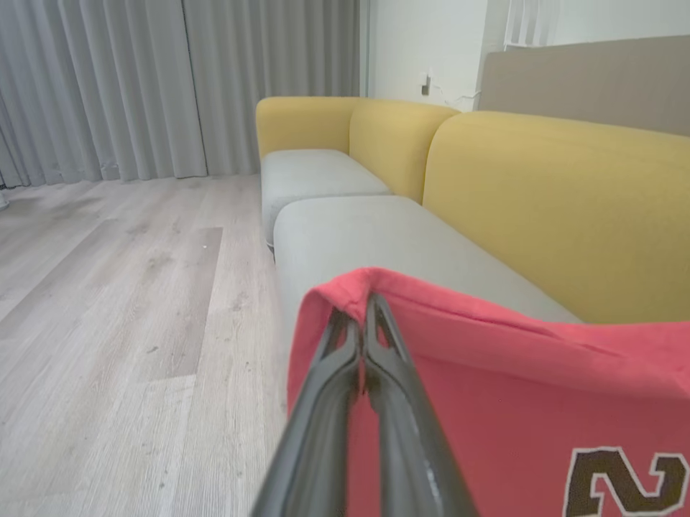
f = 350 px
Given the grey sofa seat @ column 359, row 237 and the yellow backrest @ column 617, row 216, return the one farther from the camera.
The grey sofa seat
depth of the point at column 211, row 279
A rough figure will do.
1.5 m
please estimate depth for the point at column 167, row 247
A rough figure will do.
1.9 m
Range to the point at column 8, row 260? A rough figure will do.
1.7 m
Camera-to-point at column 291, row 199 range? A rough figure will do.
1.5 m
Does the point at column 203, row 155 fall at a range of less than 2 m from the camera? (yes/no)
No
How much distance separates the camera from the point at column 137, row 54? A rough figure will do.
2.8 m
